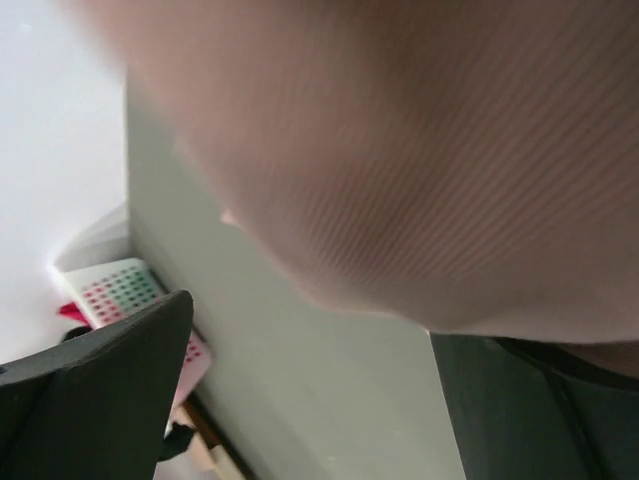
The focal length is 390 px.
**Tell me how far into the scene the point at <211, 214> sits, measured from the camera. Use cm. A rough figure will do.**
Somewhere near 35 cm.

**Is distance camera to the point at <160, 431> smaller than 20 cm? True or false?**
true

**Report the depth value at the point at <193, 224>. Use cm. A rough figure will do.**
39 cm.

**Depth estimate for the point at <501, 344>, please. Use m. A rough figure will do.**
I'd say 0.09 m.

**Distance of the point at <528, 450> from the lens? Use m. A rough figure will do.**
I'd say 0.08 m.

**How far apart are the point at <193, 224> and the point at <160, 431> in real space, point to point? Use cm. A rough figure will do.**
Best guess: 29 cm.

